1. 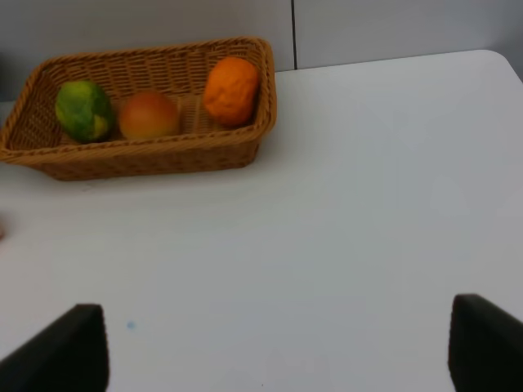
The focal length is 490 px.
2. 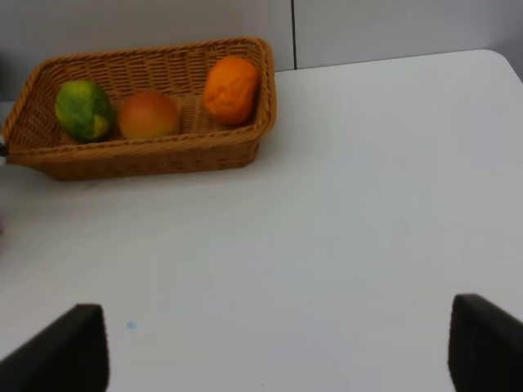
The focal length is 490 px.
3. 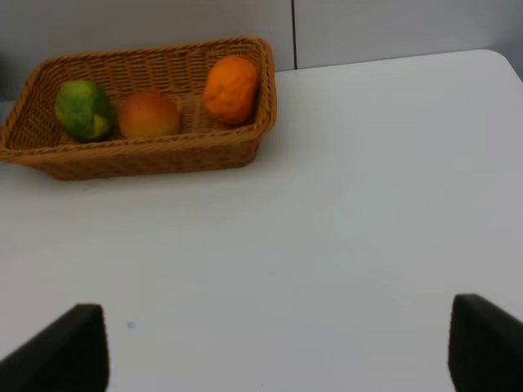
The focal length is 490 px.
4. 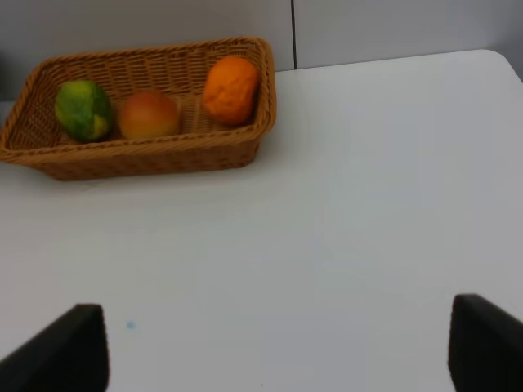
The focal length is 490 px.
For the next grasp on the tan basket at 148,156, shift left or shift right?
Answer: Left.
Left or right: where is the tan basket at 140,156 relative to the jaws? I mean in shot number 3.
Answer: Left.
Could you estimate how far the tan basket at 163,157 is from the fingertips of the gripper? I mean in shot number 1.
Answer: 0.416 m.
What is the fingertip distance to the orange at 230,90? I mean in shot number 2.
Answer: 0.436 m.
